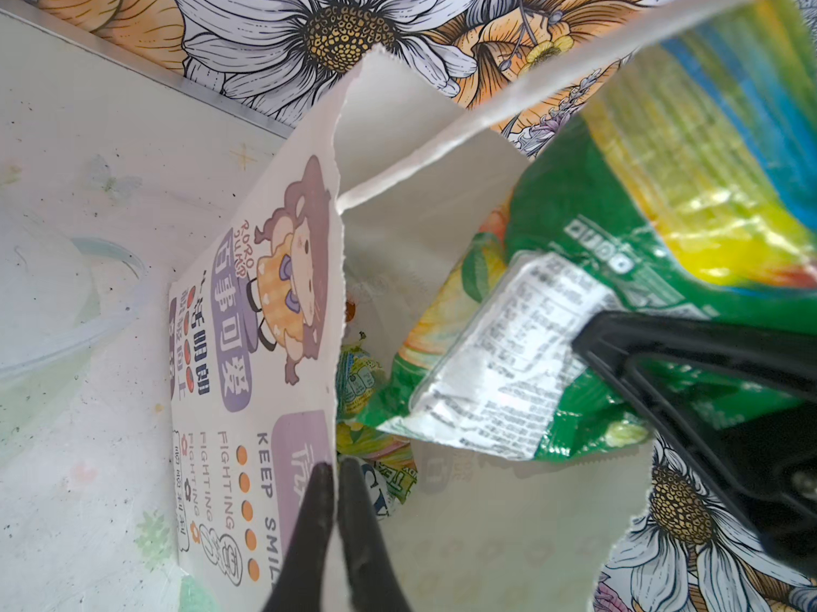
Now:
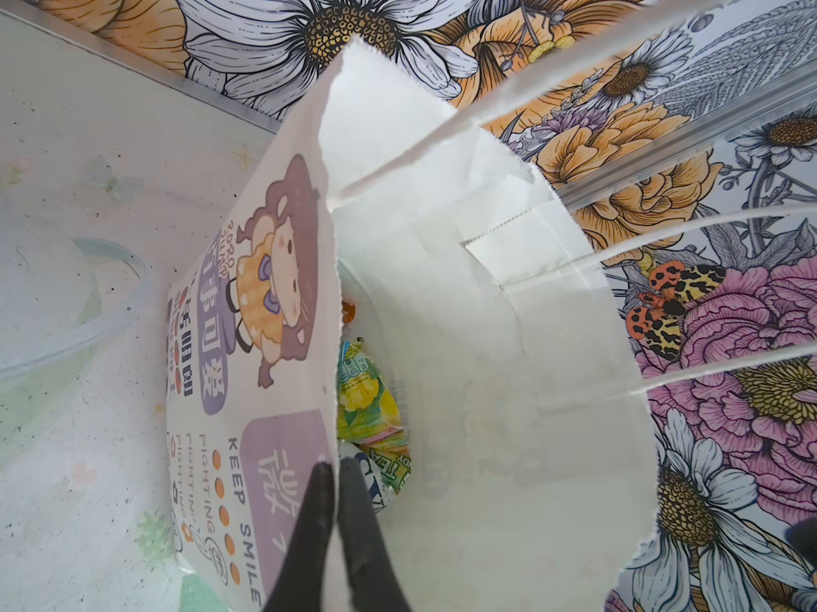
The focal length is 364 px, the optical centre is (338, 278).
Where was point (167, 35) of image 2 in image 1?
[166, 34]
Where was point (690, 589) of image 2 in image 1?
[688, 587]
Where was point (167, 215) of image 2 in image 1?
[166, 215]
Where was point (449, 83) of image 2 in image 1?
[448, 83]
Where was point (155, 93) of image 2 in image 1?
[154, 92]
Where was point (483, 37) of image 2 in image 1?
[481, 37]
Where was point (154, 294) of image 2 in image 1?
[153, 294]
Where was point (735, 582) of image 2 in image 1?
[733, 580]
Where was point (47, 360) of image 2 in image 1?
[45, 360]
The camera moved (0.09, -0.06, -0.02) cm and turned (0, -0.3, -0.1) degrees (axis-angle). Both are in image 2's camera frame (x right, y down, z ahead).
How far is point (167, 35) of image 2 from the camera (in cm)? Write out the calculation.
Match in image 1: (166, 34)
Lens distortion: small, but non-square pixels can throw off triangulation
Depth by eye ≈ 38.5 cm
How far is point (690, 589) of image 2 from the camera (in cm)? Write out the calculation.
Match in image 1: (688, 587)
Lens distortion: small, but non-square pixels can throw off triangulation
Depth by eye ≈ 54.9 cm
